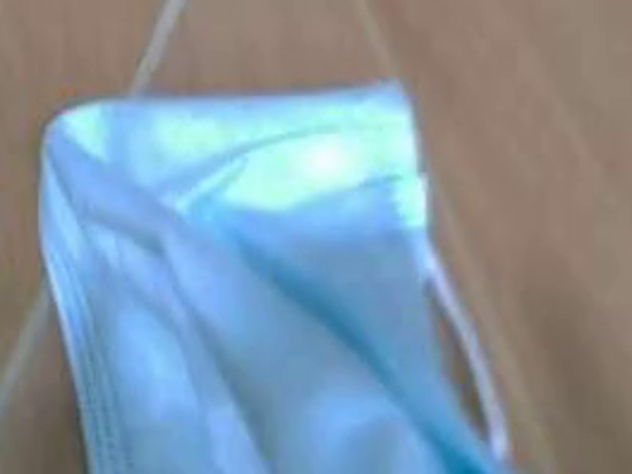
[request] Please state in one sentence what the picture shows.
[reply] The picture shows a blurry close-up view of a light blue disposable face mask resting on a brown surface.
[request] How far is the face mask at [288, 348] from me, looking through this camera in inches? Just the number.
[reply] 7.7
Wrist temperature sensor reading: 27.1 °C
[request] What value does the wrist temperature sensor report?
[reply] The wrist temperature sensor reports 27.1 °C.
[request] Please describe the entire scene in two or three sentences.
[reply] A pale blue disposable face mask with white ear loops lies folded and creased on a brown surface. Bright light reflects off its upper part, and the image is somewhat blurry.
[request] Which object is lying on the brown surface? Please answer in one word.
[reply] Mask
